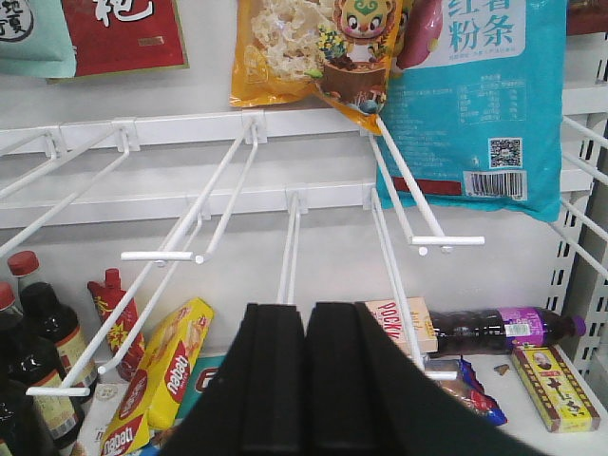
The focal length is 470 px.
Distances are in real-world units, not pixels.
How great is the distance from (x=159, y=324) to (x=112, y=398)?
0.375 ft

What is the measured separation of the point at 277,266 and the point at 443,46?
14.59 inches

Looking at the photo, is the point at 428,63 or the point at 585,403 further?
the point at 585,403

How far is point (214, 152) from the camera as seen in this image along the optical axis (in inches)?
22.58

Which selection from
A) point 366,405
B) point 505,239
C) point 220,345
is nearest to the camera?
point 366,405

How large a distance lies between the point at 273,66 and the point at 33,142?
0.298 metres

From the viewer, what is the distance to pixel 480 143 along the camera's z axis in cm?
44.7

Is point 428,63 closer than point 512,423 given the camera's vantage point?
Yes

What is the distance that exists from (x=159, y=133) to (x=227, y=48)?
0.409ft

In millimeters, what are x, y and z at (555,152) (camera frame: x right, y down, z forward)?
(224, -57, 425)

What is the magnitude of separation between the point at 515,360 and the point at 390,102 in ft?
1.400

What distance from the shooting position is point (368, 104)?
1.506 feet

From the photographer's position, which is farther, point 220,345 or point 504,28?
point 220,345

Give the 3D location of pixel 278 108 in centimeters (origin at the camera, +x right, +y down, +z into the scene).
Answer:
(-3.3, -12.2, 53.0)

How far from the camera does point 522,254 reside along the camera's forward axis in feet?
2.179

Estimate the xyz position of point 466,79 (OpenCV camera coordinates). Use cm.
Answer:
(14.5, -12.4, 42.7)

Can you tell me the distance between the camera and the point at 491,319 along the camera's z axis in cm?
67.3

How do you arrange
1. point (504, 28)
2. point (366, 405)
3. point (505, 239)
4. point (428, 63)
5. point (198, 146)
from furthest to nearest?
point (505, 239) > point (198, 146) > point (428, 63) > point (504, 28) > point (366, 405)

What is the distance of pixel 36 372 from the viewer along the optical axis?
0.545 metres

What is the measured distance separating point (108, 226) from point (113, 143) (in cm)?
13.1

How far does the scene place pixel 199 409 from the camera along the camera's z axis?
0.078 meters

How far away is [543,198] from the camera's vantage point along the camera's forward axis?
0.448m

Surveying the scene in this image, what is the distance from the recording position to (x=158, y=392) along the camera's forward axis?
0.535 metres
